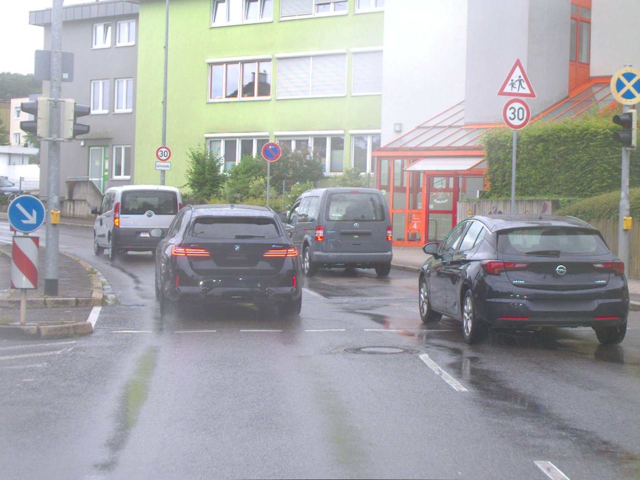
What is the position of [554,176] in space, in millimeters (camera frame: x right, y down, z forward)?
(5500, -1477, 32124)

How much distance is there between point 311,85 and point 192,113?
697cm

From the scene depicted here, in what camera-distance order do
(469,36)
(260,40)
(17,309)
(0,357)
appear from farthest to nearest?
(260,40) > (469,36) > (17,309) > (0,357)

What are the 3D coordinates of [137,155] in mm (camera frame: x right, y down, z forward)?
(-8927, -4122, 67003)

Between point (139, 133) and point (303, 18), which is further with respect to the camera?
point (139, 133)

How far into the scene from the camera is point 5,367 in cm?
1273

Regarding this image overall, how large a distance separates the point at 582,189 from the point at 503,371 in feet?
56.2

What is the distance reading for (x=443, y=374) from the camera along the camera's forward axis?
1247 centimetres

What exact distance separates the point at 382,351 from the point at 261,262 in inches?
132

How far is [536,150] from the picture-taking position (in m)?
32.8

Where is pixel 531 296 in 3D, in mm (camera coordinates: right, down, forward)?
(2207, 585, 14287)

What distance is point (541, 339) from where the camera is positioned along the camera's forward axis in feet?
46.6

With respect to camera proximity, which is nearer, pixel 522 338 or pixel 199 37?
pixel 522 338

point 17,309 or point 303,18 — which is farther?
point 303,18

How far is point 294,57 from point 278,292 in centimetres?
4020

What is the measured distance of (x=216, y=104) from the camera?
195 ft

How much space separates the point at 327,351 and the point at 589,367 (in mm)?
2740

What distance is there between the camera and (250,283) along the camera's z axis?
1719 cm

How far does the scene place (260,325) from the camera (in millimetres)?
17312

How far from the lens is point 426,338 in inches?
615

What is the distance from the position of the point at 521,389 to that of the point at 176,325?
4.69 m

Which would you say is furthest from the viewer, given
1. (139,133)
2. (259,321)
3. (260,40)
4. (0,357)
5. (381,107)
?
(139,133)

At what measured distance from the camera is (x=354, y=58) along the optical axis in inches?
2153
